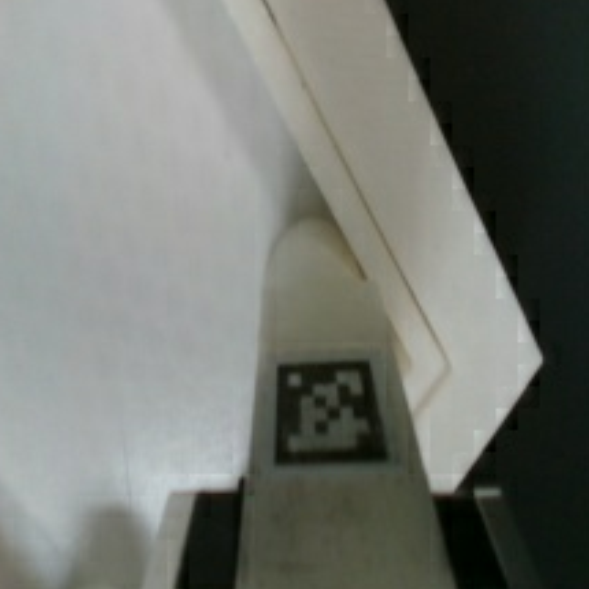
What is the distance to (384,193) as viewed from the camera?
109 millimetres

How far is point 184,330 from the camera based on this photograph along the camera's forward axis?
143 mm

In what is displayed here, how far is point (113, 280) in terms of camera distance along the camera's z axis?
138mm

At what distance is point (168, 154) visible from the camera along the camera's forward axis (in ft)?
0.43

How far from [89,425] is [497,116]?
0.14 meters

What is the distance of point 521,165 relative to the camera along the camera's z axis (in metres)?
0.14

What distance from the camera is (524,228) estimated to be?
0.14 m

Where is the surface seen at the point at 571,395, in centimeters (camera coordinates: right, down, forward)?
(10.4, 2.1, 16.1)

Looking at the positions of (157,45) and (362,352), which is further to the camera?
(157,45)

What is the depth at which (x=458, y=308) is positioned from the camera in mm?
118

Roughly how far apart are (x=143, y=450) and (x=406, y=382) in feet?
0.30

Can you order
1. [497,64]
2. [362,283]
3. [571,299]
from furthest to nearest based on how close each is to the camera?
1. [571,299]
2. [497,64]
3. [362,283]

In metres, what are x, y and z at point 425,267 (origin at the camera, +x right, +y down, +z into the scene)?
(0.035, -0.004, 0.115)

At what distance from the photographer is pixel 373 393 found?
78mm

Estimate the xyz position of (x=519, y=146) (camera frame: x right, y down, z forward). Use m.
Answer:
(0.072, -0.027, 0.138)

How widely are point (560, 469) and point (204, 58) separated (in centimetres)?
15.7

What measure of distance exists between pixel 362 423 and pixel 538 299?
0.351ft

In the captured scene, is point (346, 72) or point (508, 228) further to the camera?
point (508, 228)

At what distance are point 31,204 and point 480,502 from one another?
12.9 centimetres

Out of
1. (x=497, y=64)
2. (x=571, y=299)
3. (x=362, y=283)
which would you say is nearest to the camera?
(x=362, y=283)

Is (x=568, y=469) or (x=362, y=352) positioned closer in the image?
(x=362, y=352)

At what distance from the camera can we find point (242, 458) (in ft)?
0.51

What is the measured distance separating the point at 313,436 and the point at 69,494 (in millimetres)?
119
